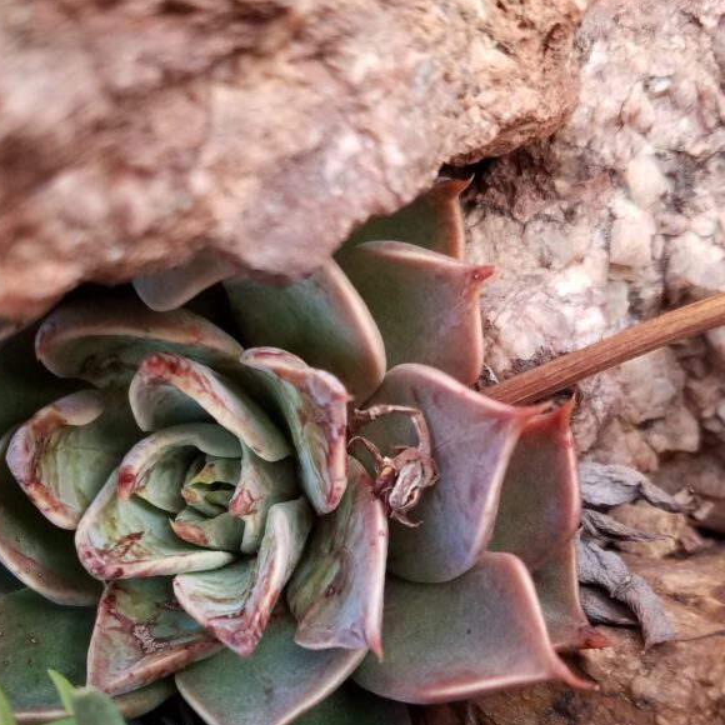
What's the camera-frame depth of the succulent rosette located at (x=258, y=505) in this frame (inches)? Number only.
9.2
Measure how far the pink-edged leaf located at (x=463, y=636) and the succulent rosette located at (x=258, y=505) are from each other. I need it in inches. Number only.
1.5
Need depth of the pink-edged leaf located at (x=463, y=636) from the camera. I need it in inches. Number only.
8.8
